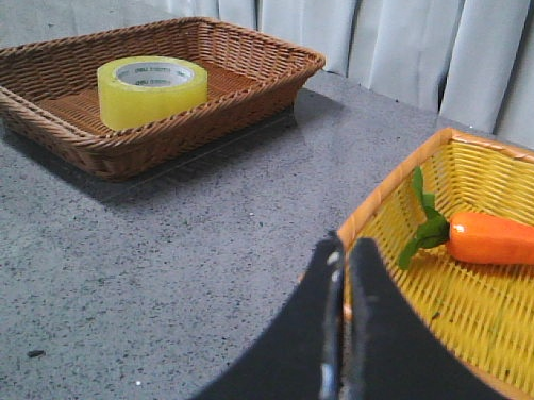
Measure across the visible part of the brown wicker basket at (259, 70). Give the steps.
True size ≈ 32.8 cm
Opposite edges: (7, 123), (318, 69)
Apparent size = √((318 - 7)² + (123 - 69)²) = 316 px
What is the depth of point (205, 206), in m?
0.466
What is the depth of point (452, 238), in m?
0.420
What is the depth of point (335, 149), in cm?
59.4
